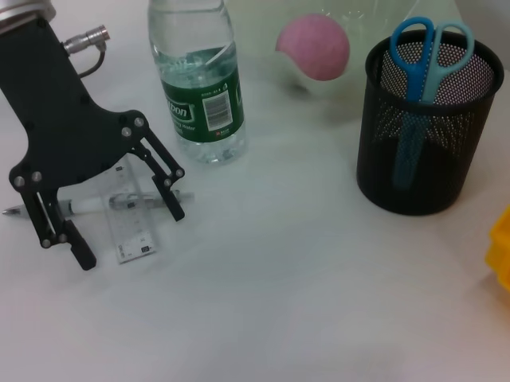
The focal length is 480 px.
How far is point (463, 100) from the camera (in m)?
0.340
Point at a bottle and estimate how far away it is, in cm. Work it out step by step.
Location: (198, 80)
Edge pixels: (163, 85), (238, 75)
Span in pixels = sqrt((238 - 163)^2 + (85 - 75)^2) = 76 px
True span: about 5.6 cm
Distance from the camera = focal length * true span / span in pixels = 480 * 5.6 / 76 = 35.4 cm
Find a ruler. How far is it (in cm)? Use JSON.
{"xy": [134, 231], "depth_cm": 35.9}
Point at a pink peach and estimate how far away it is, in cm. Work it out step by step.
Location: (312, 46)
Edge pixels: (290, 22), (344, 68)
Span in pixels = sqrt((344 - 290)^2 + (68 - 22)^2) = 71 px
True span: about 6.4 cm
Distance from the camera = focal length * true span / span in pixels = 480 * 6.4 / 71 = 43.3 cm
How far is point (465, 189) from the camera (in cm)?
37.2
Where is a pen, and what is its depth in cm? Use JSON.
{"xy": [88, 207], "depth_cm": 38.0}
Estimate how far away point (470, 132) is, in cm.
30.1
